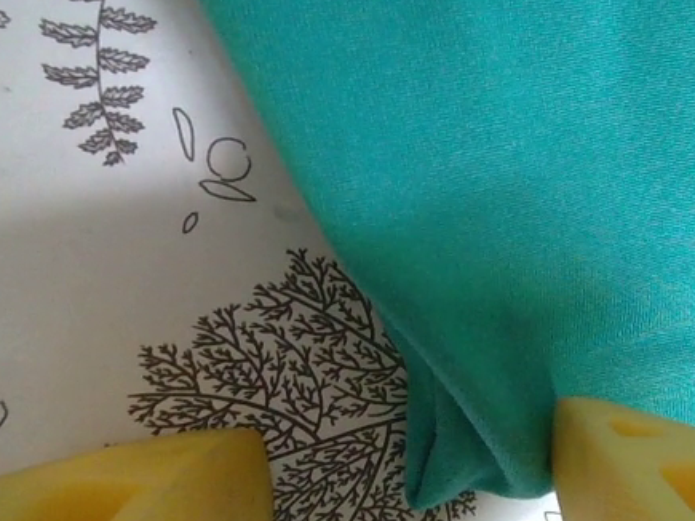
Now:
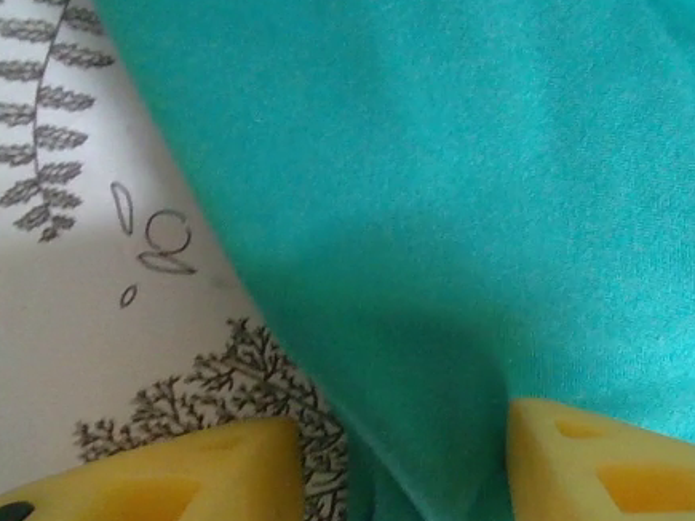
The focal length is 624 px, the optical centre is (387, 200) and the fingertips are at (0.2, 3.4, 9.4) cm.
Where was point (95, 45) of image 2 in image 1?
out of view
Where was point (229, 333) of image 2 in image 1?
[288, 263]
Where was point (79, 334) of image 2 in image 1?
[141, 260]
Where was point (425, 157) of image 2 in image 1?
[494, 84]
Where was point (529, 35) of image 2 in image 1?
out of view
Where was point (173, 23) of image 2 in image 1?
out of view
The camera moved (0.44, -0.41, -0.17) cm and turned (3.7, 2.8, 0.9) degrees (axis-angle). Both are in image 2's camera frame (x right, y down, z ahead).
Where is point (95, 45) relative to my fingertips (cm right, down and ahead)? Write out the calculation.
Same point in image 1: out of view, so can't triangulate
Depth by eye ≈ 8.0 cm
Right of the camera = (x - centre x) × depth / focal length = (95 - 387) × 8.0 / 624 = -3.7 cm
Down from the camera = (y - centre y) × depth / focal length = (45 - 200) × 8.0 / 624 = -2.0 cm
From the fingertips = (right, down, depth) - fingertips = (-3.7, -2.0, 8.0) - (0.2, 3.4, 9.4) = (-3.9, -5.4, -1.4) cm
Between the fingers? no
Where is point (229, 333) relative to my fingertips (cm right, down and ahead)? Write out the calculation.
Same point in image 1: (288, 263)
Lens distortion: small
Corrected for the turn = (288, 263) rotated by (-3.7, -2.8, -0.9) degrees = (257, 307)
Shift in x = 257 - 229 = 28 px
Pixels from centre = 257 - 387 = -130 px
Depth = (focal length × move right - pixels from centre × move ahead) / shift = (624 × 0.44 - (-130) × (-0.17)) / 28 = (274.56 - 22.1) / 28 = 252.46 / 28 = 9.0 cm
Right of the camera = (x - centre x) × depth / focal length = (229 - 387) × 9.0 / 624 = -2.3 cm
Down from the camera = (y - centre y) × depth / focal length = (333 - 200) × 9.0 / 624 = 1.9 cm
From the fingertips = (right, down, depth) - fingertips = (-2.3, 1.9, 9.0) - (0.2, 3.4, 9.4) = (-2.5, -1.5, -0.4) cm
Between the fingers? maybe
